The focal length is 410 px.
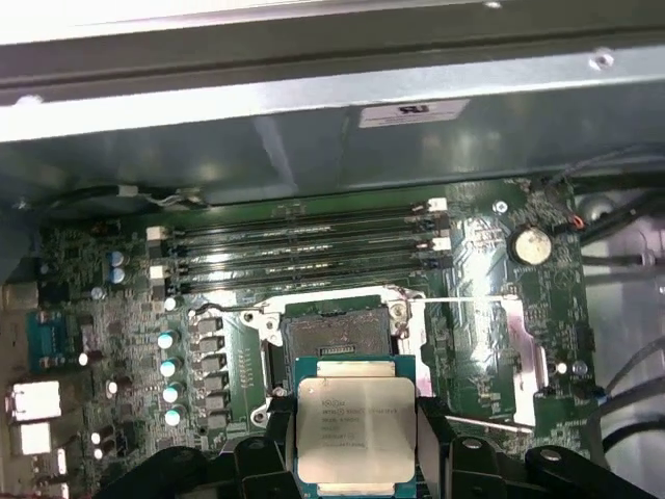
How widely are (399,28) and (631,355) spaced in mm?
257

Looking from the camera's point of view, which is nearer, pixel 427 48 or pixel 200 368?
pixel 427 48

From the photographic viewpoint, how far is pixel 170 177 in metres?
0.171

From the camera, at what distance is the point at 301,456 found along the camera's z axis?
0.144 metres

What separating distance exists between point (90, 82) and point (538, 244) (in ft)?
0.721

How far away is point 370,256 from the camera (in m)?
0.229

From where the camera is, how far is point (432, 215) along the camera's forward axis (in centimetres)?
21.9

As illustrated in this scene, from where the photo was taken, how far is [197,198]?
21.7cm

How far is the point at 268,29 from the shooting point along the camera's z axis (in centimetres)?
8.0

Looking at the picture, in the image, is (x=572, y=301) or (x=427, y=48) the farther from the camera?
(x=572, y=301)

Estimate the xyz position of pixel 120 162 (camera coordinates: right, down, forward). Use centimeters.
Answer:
(-7.5, -3.2, 14.4)

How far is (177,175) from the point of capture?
0.551 feet

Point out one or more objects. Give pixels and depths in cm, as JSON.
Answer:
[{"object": "socket", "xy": [339, 335], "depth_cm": 22.6}, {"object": "cpu", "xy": [355, 430], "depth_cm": 14.4}]

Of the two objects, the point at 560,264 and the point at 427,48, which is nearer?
the point at 427,48

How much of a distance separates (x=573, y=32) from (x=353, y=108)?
4.6 centimetres

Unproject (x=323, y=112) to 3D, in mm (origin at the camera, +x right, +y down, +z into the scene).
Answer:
(-2, -30, 86)

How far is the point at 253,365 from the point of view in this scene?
228mm

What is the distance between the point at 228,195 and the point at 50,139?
0.438ft
